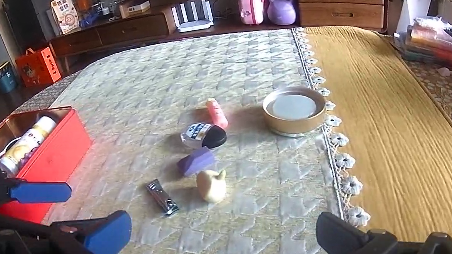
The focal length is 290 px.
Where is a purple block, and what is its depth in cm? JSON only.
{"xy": [202, 159], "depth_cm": 29.7}
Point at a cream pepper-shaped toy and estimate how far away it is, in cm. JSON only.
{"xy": [210, 182], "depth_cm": 25.4}
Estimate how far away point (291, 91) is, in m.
0.356
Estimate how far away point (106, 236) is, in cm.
9.7
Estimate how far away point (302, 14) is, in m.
1.457
